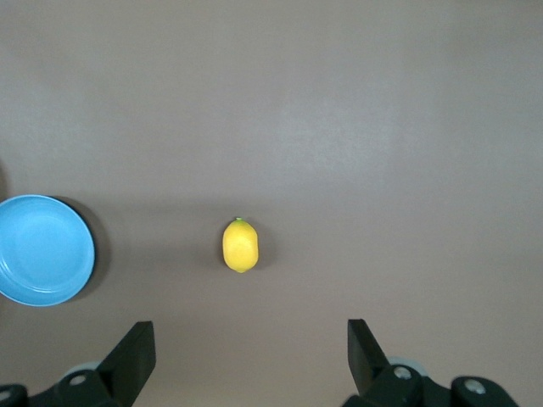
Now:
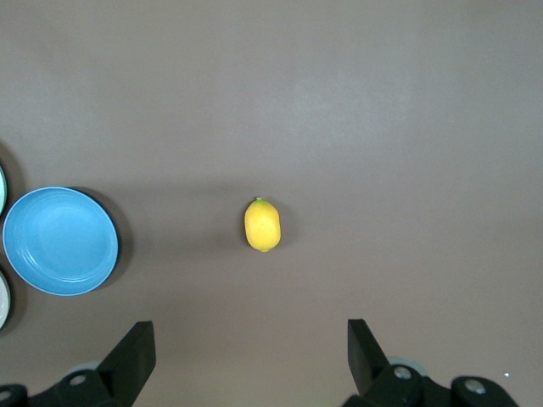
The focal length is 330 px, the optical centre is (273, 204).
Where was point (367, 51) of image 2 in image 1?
[352, 82]
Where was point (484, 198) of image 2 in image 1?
[463, 231]
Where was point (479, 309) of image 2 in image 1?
[457, 344]
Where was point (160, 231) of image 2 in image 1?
[139, 246]
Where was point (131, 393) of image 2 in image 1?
on the gripper
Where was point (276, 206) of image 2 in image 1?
[255, 227]
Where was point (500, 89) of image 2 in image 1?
[479, 125]
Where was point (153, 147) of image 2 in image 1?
[138, 162]
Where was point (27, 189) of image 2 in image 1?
[8, 195]
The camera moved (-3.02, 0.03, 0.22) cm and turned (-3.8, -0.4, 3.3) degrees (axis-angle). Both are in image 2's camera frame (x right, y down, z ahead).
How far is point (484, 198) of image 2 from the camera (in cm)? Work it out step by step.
In image 1: (463, 231)
Lens distortion: small
Without the rotation = (463, 231) rotated by (3.8, 0.4, -3.3) degrees = (466, 198)
Shift in x = 466 - 484 = -18 px
Pixels from centre = 466 - 273 = 193 px
Depth = (focal length * move right - pixels from centre * move ahead) / shift = (330 * (-3.02) - 193 * 0.22) / (-18) = (-996.6 - 42.46) / (-18) = -1039.06 / (-18) = 57.7 cm
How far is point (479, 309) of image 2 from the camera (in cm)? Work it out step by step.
In image 1: (457, 344)
Lens distortion: small
Without the rotation = (457, 344) rotated by (3.8, 0.4, -3.3) degrees = (462, 309)
Shift in x = 462 - 479 = -17 px
Pixels from centre = 462 - 273 = 189 px
Depth = (focal length * move right - pixels from centre * move ahead) / shift = (330 * (-3.02) - 189 * 0.22) / (-17) = (-996.6 - 41.58) / (-17) = -1038.18 / (-17) = 61.1 cm
